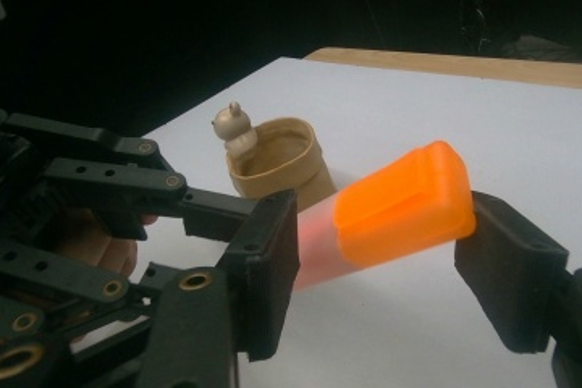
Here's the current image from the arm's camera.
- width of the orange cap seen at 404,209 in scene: 0.023 meters
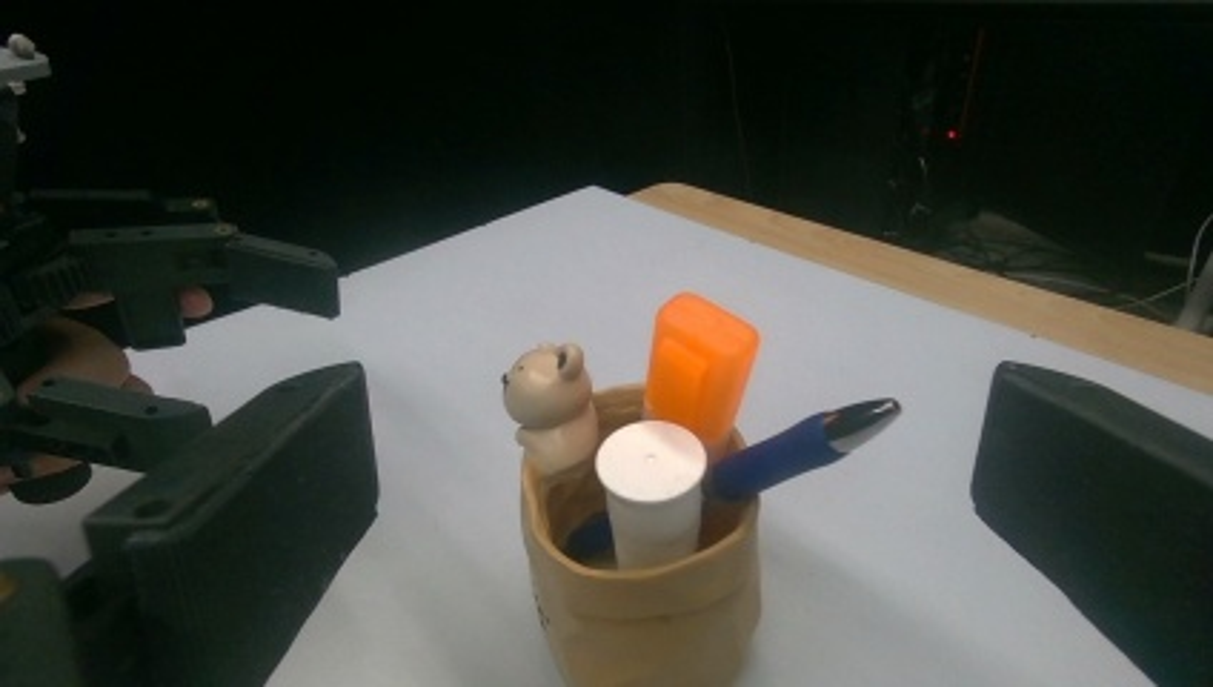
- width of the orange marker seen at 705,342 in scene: 0.025 meters
